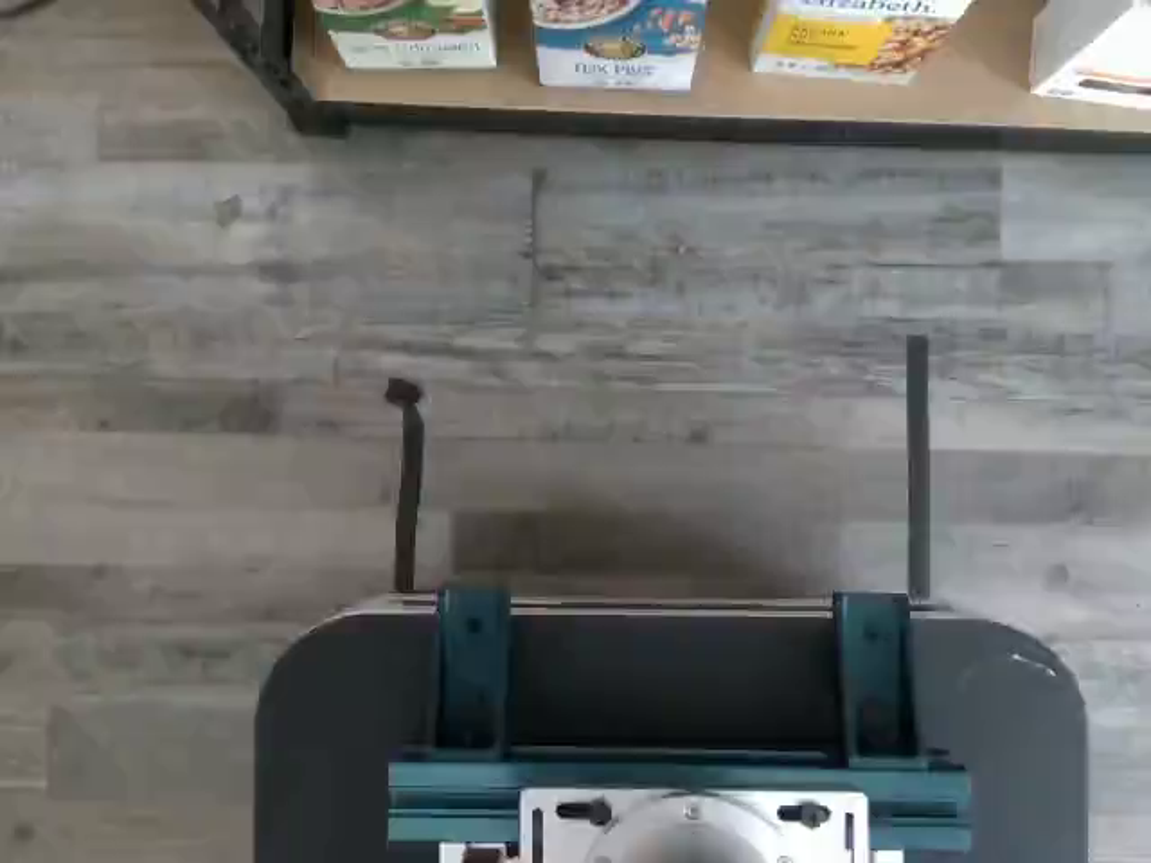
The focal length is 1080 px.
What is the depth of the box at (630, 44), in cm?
81.7
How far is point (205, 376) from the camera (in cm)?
99.6
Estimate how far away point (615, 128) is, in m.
0.961
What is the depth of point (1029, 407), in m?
0.979
